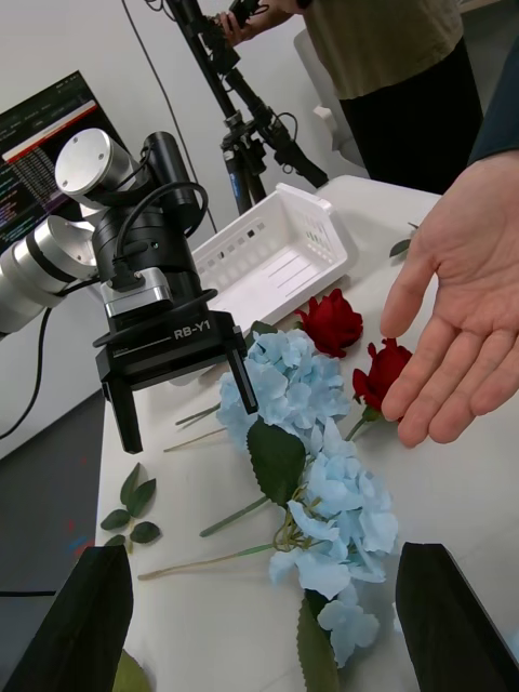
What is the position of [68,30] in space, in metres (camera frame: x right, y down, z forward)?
(-0.762, -1.305, 1.730)

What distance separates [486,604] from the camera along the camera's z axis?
0.956ft

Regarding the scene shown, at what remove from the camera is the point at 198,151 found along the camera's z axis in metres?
2.099

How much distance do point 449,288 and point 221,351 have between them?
166 mm

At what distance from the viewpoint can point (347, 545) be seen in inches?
12.36

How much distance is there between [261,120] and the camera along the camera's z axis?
38.64 inches

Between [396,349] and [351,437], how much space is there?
0.348 feet

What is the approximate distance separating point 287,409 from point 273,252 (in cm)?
50.8

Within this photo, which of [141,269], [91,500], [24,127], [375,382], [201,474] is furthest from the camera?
[91,500]

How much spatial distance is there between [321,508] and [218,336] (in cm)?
15.4

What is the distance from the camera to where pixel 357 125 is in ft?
4.056

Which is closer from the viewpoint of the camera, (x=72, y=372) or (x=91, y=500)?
(x=91, y=500)

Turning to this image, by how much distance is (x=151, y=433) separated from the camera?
2.243 feet

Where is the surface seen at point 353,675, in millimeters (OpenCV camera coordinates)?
(72, 238, 305)

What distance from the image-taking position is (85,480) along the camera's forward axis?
6.922 feet

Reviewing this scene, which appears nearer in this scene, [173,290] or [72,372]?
[173,290]

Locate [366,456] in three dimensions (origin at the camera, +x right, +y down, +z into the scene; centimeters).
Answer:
(11.4, 11.1, 43.0)

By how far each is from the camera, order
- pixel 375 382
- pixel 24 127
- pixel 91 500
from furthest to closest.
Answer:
pixel 91 500 > pixel 24 127 > pixel 375 382

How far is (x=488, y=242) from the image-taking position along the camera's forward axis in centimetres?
23.6

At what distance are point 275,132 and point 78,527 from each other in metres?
1.779

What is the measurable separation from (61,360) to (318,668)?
229.8 centimetres

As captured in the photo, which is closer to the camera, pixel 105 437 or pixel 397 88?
pixel 105 437

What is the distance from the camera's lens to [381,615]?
0.322 meters
